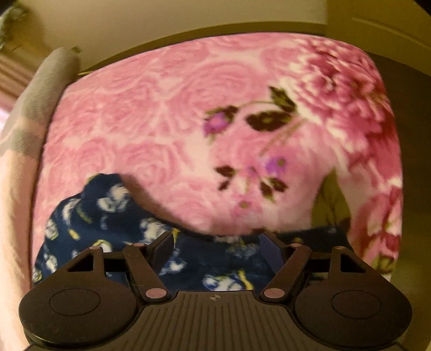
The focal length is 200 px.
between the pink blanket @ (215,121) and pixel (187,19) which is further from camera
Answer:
pixel (187,19)
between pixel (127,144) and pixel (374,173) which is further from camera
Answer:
pixel (127,144)
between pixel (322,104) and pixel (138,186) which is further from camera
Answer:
pixel (138,186)
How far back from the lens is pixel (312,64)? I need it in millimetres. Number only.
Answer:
213
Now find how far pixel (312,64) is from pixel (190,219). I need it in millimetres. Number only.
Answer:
262
